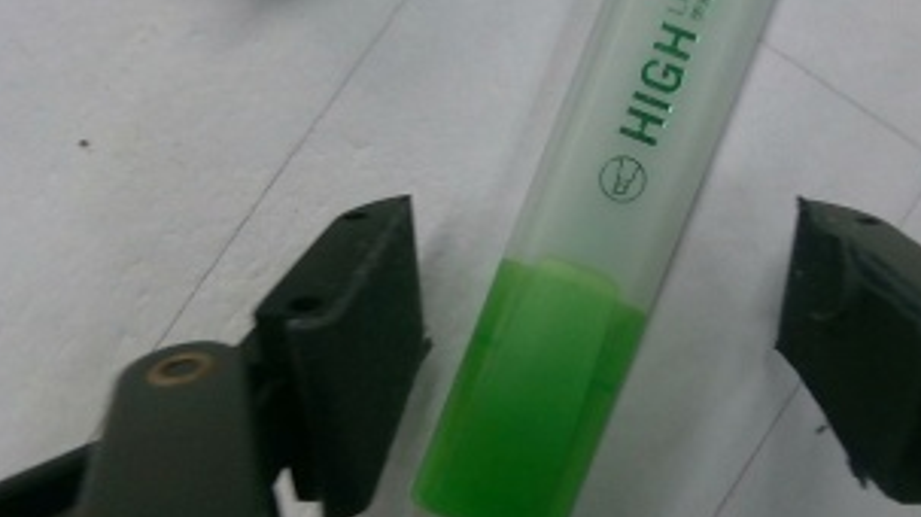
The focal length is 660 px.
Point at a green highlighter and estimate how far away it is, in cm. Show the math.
Pixel: (673, 44)
Edge pixels: (529, 196), (670, 252)
Size in pixels = √((670 - 529)² + (252 - 196)²) = 152 px
Real size ≈ 2.3 cm
Distance from the camera = focal length × real size / size in pixels = 660 × 2.3 / 152 = 10.0 cm
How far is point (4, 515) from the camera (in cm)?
6.3
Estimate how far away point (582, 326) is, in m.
0.096
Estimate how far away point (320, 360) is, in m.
0.069
